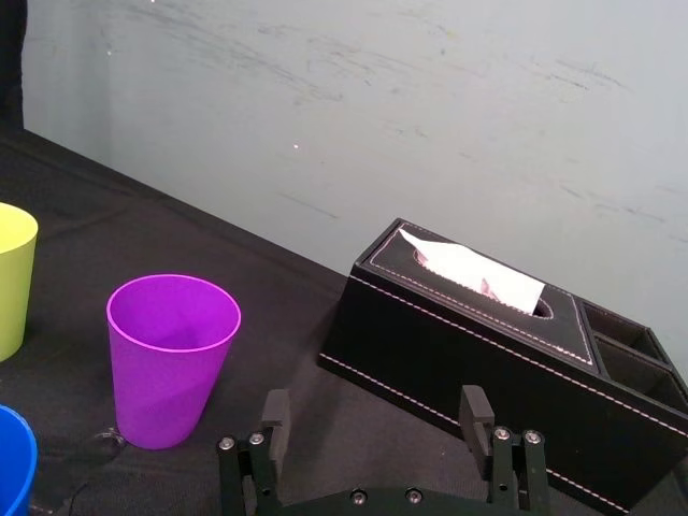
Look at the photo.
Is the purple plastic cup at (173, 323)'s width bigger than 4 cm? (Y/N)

Y

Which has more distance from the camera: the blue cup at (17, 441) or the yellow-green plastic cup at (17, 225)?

the yellow-green plastic cup

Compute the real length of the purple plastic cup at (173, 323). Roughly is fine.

9 cm

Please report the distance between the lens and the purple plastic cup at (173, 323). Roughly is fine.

25 cm

